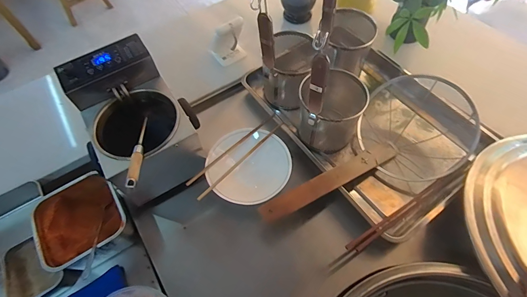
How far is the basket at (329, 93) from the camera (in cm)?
67.2
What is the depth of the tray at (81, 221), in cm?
62.3
